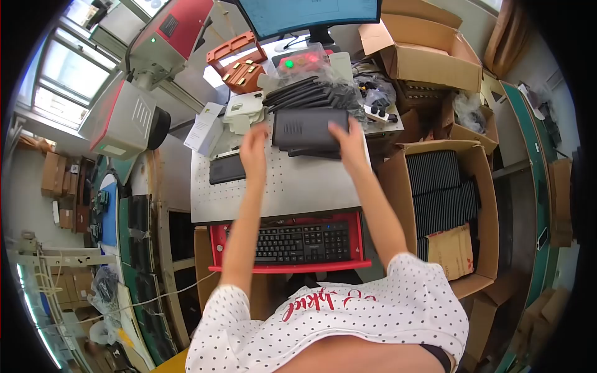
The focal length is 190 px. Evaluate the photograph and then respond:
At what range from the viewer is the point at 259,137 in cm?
35.7

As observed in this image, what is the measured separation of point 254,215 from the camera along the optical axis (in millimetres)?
365

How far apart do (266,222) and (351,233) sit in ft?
0.948

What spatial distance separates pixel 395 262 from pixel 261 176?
0.301 metres

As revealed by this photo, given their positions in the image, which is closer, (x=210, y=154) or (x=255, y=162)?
(x=255, y=162)

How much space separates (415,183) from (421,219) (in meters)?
0.159

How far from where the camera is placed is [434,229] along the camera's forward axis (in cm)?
65.9

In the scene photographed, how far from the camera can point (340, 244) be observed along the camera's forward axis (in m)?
0.581

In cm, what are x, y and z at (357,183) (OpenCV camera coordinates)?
(12.6, -2.2, 36.1)

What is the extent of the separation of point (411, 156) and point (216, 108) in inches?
30.35

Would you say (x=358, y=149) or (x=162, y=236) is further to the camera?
(x=162, y=236)

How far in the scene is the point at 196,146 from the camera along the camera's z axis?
589 millimetres

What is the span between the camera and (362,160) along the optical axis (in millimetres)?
345

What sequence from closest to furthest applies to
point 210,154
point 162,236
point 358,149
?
point 358,149 → point 210,154 → point 162,236

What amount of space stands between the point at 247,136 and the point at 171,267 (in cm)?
90.7

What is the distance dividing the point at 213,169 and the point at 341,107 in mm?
477

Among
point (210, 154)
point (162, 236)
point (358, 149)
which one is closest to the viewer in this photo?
point (358, 149)

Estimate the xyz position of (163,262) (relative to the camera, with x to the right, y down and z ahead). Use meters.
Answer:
(-0.697, 0.366, 0.798)

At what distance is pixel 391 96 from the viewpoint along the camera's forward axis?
790mm

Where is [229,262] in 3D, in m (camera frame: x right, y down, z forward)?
(-0.126, 0.135, 0.343)

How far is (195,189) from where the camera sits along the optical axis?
0.655 meters

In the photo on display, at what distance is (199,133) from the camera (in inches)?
23.46
